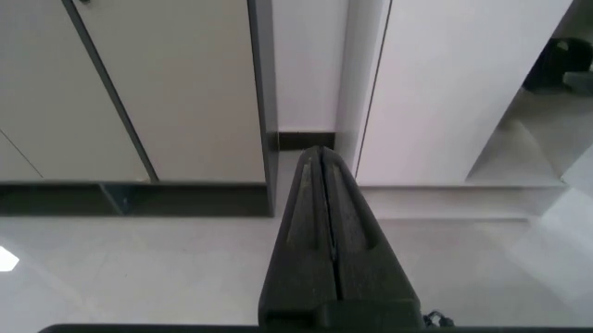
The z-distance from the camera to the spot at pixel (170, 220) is 33.7 inches.
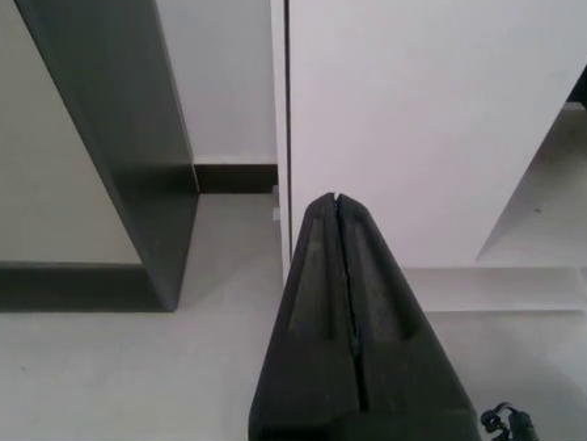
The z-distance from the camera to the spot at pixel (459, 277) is 29.9 inches.
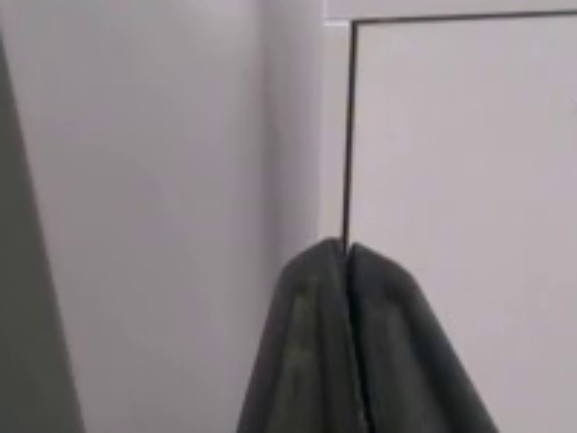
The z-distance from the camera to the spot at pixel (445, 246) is 16.5 inches.
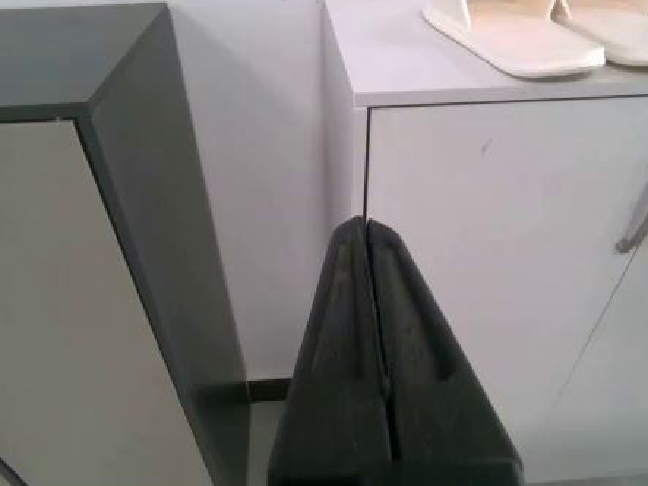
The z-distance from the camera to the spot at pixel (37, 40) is 17.4 inches.
